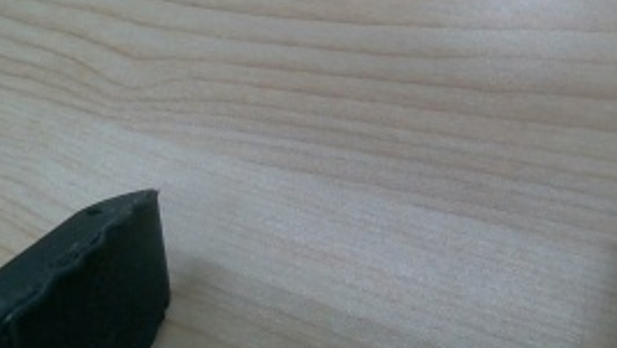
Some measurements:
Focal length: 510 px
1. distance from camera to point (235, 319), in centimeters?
About 9.7 centimeters.
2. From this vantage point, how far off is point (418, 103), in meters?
About 0.115 meters.
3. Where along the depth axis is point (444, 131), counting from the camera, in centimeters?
About 11.0 centimeters.
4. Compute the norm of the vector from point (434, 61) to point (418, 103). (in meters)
About 0.013 meters.
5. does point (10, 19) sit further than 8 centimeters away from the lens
Yes.
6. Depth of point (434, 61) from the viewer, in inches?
About 4.7 inches.
